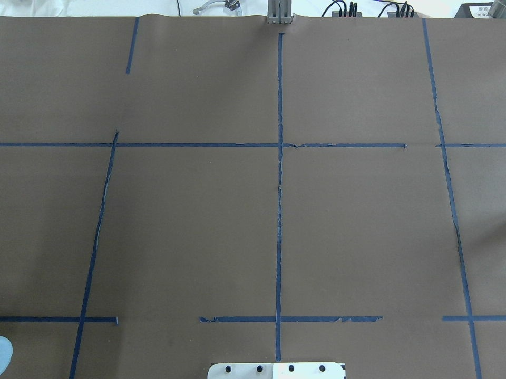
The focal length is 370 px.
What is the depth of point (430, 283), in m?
0.787
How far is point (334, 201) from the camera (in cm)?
85.0
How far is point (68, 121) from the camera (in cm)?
92.4
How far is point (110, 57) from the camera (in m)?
0.986
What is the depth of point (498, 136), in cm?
90.7
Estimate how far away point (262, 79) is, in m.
0.968
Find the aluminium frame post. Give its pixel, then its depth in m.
(279, 11), 0.986 m
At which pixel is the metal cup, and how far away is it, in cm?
(497, 9), 107.8 cm
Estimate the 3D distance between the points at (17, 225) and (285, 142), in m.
0.634
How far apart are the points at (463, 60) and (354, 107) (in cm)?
33.5
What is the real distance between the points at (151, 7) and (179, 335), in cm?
101.8
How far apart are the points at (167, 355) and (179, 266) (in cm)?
17.5
